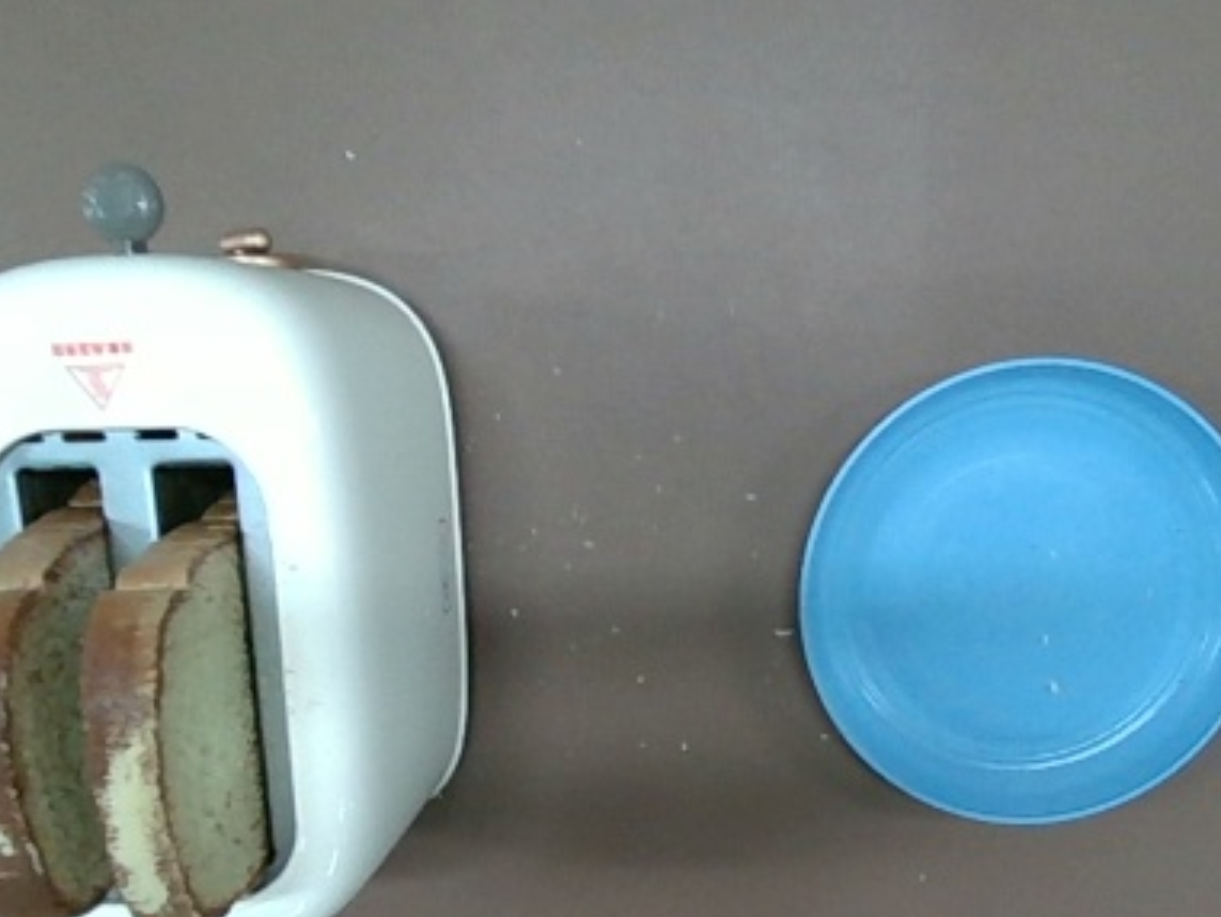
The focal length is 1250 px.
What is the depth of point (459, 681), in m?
0.53
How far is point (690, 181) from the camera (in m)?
0.51
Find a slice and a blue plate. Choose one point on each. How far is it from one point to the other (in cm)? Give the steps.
Slice: pixel (8, 639), depth ≈ 32.0 cm
Blue plate: pixel (1033, 559), depth ≈ 53.5 cm
Difference in the image plane ≈ 32.0 cm
Depth difference = 53.5 - 32.0 = 21.5 cm
Distance = √(difference in the image plane² + depth difference²) = √(32.0² + 21.5²) = 38.6 cm
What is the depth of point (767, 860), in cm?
56.9
